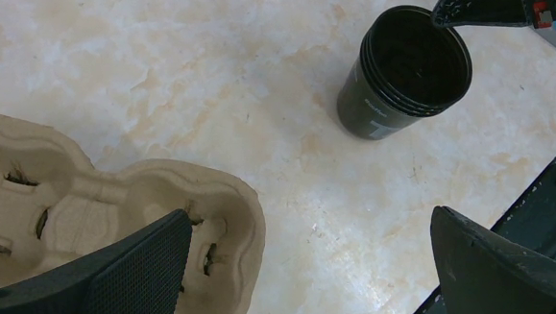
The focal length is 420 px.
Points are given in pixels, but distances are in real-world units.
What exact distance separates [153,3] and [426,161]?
1.009ft

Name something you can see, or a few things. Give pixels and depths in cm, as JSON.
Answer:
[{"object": "cup carrier", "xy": [2, 207], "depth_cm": 28.0}]

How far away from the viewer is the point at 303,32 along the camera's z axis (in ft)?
1.408

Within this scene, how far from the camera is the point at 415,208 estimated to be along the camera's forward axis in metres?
0.392

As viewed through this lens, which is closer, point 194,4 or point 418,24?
point 418,24

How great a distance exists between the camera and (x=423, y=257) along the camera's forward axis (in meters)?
0.378

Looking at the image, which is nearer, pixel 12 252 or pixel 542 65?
pixel 12 252

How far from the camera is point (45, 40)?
36.6 centimetres

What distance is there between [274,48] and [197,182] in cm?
19.7

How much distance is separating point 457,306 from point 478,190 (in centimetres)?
33.8

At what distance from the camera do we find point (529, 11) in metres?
0.252

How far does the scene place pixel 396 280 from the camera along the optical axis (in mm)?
365

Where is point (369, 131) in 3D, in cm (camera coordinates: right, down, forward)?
(8.2, -2.3, 36.6)

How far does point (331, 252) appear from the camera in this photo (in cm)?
36.1

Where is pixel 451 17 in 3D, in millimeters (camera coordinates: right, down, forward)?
(133, -106, 307)

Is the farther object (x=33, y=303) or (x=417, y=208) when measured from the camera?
(x=417, y=208)

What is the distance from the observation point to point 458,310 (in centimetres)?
11.7

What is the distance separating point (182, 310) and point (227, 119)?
6.93 inches
